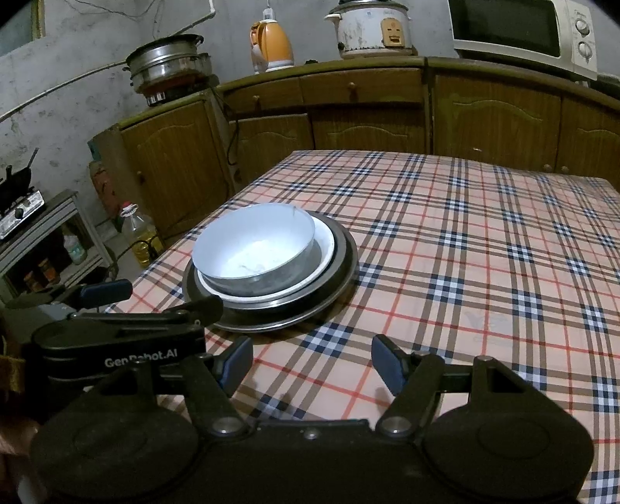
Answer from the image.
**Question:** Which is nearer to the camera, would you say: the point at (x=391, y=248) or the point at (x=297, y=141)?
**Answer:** point at (x=391, y=248)

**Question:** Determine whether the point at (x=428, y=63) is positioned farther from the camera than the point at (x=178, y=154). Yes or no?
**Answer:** no

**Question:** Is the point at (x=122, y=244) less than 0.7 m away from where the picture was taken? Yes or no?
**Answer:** no

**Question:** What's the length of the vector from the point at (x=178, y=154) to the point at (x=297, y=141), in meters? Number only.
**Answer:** 0.500

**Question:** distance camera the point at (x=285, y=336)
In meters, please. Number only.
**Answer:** 0.284

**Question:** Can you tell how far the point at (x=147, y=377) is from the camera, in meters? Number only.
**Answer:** 0.071

